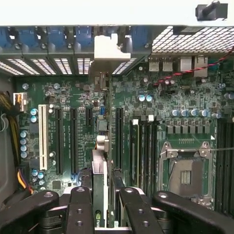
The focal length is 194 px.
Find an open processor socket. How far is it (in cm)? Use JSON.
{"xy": [185, 175], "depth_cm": 27.3}
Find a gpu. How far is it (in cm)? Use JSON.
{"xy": [100, 177], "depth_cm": 13.8}
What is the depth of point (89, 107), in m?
0.264
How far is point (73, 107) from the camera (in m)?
0.264
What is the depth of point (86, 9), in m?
0.111
